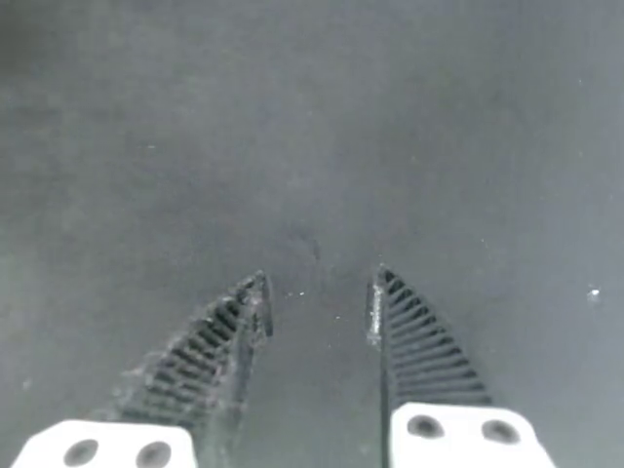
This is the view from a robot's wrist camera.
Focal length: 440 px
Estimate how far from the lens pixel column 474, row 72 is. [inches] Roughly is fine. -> 8in
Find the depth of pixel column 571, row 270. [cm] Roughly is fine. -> 25cm
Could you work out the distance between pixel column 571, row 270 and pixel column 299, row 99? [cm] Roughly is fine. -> 18cm
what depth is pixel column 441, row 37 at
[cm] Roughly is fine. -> 21cm
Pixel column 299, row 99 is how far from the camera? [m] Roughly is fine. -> 0.20m
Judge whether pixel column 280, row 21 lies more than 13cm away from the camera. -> yes
